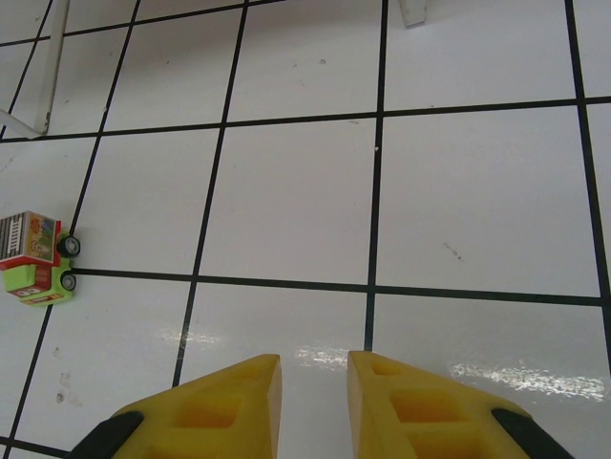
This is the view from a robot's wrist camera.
If I wanted my jaws lined up with the toy vehicle at pixel (36, 249), how far would I slide sideways? 15.7 cm left.
What is the depth gap between the gripper fingertips and the toy vehicle at pixel (36, 249), along the approach direction only? 12.0 cm.
